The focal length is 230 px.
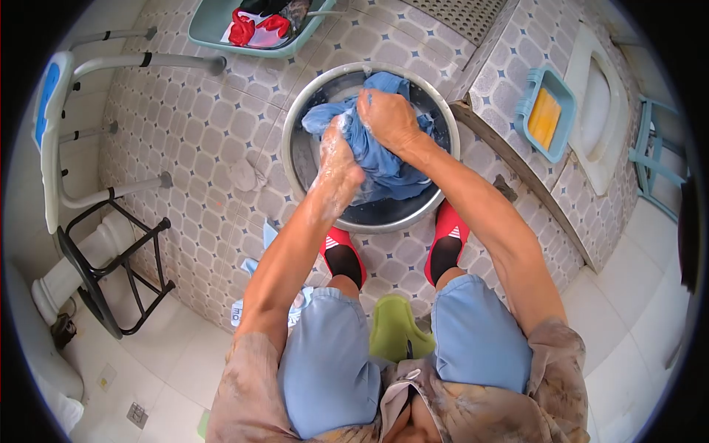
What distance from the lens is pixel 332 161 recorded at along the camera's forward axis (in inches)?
11.81

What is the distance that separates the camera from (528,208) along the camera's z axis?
1.615 feet

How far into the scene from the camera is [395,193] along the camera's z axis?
431mm

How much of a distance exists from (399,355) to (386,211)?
357 millimetres

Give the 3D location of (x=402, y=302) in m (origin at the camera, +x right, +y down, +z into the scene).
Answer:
(0.154, 0.202, 0.639)

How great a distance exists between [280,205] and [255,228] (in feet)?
0.350

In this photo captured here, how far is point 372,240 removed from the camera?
577mm

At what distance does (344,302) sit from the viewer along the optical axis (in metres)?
0.340

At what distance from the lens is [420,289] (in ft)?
2.084

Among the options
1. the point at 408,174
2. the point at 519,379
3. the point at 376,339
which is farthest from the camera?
the point at 376,339

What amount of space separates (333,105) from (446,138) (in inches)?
8.56

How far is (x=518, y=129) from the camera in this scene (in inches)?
12.38

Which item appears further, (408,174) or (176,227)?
(176,227)

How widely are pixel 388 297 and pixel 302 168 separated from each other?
1.461 ft

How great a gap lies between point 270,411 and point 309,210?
249mm

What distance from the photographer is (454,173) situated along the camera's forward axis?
27.2 centimetres

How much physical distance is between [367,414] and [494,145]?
55.0 centimetres

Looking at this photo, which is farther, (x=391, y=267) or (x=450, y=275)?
(x=391, y=267)

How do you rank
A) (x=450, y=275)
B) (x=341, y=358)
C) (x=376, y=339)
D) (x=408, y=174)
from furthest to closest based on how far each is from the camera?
(x=376, y=339), (x=450, y=275), (x=408, y=174), (x=341, y=358)

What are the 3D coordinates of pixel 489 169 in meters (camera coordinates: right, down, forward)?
(0.343, -0.161, 0.470)

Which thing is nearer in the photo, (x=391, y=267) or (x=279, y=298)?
(x=279, y=298)

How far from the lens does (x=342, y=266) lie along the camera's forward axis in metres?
0.542

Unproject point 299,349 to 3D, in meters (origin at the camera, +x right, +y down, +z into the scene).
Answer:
(-0.054, 0.123, 0.215)
